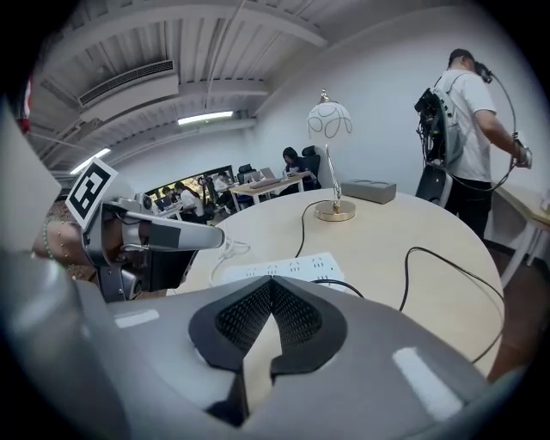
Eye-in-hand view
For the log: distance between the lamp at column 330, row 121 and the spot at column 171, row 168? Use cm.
396.3 cm
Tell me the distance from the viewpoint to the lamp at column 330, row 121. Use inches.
10.0 in
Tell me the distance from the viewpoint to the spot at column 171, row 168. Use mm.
2769 mm
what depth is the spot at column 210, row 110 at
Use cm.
243.6 cm
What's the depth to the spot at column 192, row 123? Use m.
2.465 m
